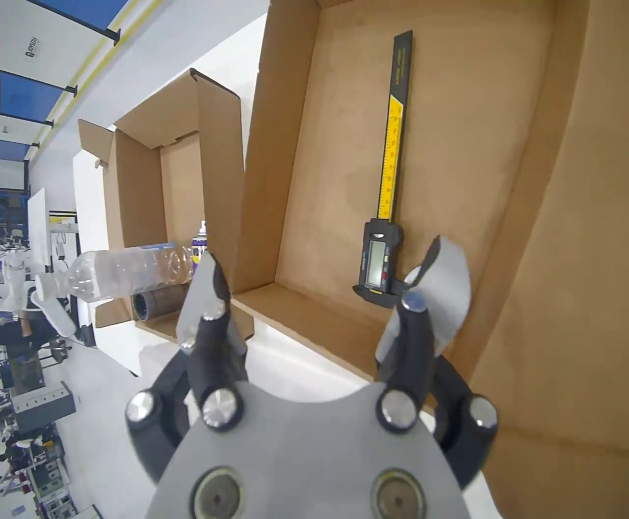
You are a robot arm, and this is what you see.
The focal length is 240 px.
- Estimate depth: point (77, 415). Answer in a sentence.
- I'd estimate 3.45 m.
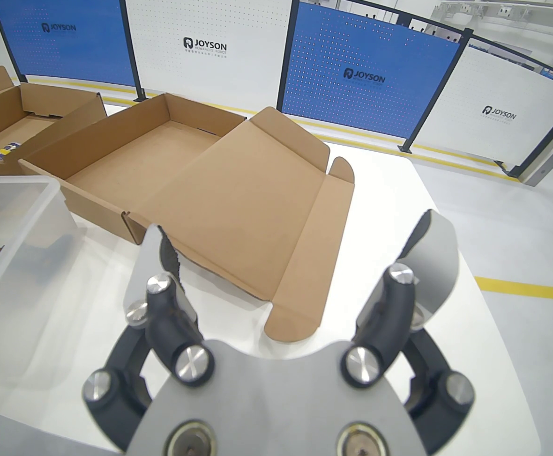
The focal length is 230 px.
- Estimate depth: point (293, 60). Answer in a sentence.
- I'd estimate 1.95 m.
